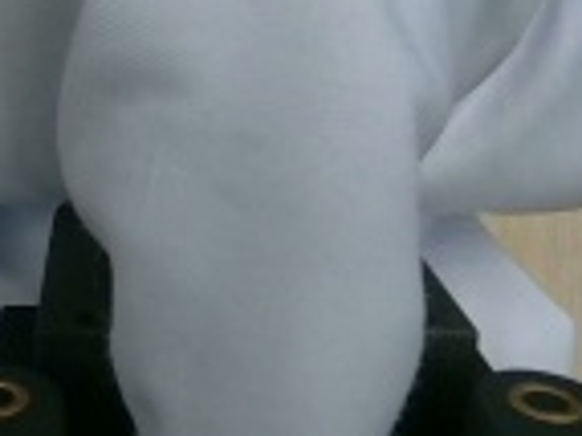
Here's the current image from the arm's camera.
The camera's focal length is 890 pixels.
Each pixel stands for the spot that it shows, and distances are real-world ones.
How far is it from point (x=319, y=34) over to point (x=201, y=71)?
1.0 centimeters
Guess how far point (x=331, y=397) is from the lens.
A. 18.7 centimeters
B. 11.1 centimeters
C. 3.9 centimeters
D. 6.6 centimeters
D
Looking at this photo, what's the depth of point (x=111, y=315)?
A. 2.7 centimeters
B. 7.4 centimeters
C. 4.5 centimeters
B
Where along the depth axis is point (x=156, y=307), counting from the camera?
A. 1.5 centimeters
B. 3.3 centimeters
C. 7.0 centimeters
C
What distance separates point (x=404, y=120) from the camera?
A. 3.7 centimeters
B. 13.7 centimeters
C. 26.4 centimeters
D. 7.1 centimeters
D
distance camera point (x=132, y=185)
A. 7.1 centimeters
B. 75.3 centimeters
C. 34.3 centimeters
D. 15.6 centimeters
A
